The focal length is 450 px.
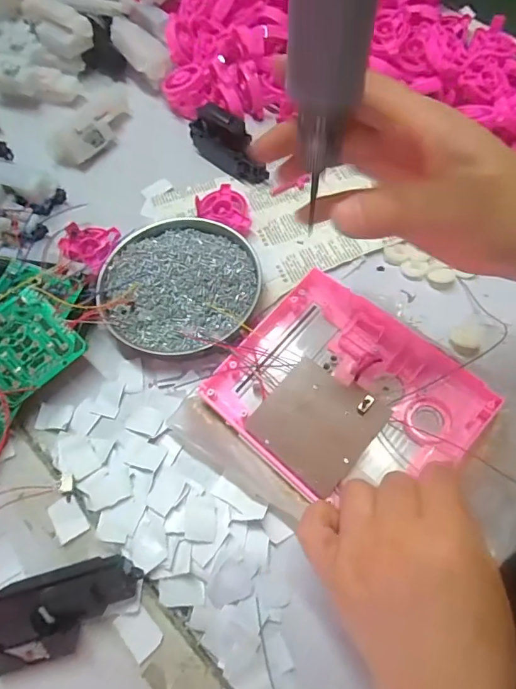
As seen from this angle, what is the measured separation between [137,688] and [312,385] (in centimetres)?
21.4

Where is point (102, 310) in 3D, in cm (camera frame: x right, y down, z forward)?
(-12.5, -2.7, 36.4)

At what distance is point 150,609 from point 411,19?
58.8cm

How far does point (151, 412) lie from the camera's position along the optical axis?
354 mm

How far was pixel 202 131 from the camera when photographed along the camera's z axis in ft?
1.516

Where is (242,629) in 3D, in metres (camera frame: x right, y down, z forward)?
(-0.010, 0.183, 0.291)

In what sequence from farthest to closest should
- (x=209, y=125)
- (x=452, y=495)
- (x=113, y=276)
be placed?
(x=209, y=125) → (x=113, y=276) → (x=452, y=495)

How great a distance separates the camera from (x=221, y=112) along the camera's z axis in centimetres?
45.3

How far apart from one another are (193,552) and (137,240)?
0.263 m

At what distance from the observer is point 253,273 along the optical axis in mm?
389

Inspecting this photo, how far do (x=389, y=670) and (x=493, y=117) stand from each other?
46.3cm

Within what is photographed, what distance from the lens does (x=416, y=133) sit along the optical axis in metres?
0.203

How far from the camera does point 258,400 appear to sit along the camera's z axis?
1.065ft

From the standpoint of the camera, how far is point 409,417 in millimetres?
315

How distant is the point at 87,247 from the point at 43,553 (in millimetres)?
253

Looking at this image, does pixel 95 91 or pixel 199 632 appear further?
pixel 95 91

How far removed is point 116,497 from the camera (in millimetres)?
320

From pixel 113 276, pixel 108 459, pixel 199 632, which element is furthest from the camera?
pixel 113 276

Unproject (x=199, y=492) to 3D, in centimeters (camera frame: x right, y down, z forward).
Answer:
(-4.2, 10.6, 32.5)

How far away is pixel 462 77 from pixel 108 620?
1.858ft

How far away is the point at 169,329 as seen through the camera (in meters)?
0.379

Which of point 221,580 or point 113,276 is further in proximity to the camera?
point 113,276

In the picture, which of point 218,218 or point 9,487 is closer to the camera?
point 9,487
